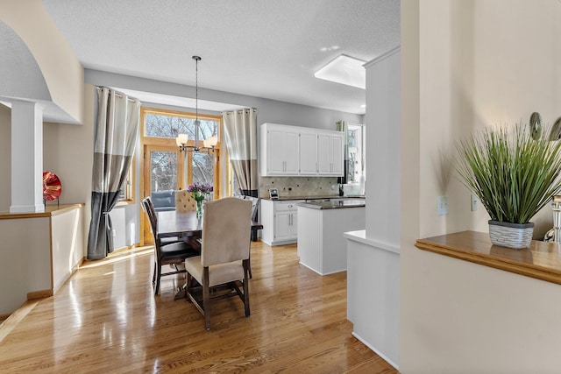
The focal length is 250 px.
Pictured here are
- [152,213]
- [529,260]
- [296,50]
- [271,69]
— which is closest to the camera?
[529,260]

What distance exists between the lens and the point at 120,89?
407 cm

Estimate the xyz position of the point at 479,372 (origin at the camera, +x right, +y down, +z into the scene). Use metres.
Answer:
(0.85, 0.79, 1.08)

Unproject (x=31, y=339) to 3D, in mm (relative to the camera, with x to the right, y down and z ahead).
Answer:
(-1945, 1194, 1984)

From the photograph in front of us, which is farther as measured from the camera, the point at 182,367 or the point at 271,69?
the point at 271,69

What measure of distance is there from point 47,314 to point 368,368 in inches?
112

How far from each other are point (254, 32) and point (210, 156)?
2898 millimetres

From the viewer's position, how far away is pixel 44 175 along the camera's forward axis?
3.46 meters

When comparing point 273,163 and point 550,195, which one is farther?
point 273,163

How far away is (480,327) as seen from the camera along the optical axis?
3.52ft

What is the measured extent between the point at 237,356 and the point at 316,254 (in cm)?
181

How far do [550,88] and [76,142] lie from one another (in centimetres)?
547

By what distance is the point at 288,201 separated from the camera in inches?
193

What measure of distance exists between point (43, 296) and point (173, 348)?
1901 mm

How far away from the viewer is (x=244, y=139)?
510 centimetres

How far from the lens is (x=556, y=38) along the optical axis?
1972mm

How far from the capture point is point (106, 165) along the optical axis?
394 centimetres

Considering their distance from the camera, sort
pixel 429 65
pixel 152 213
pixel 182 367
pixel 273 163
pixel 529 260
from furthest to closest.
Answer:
1. pixel 273 163
2. pixel 152 213
3. pixel 182 367
4. pixel 429 65
5. pixel 529 260

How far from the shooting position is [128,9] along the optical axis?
2486 millimetres

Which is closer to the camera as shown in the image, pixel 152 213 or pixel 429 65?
pixel 429 65

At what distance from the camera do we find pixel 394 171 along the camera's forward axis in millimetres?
1706

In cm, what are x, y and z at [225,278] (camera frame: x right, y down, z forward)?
(-48, 81, 223)

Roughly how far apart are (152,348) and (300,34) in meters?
3.36
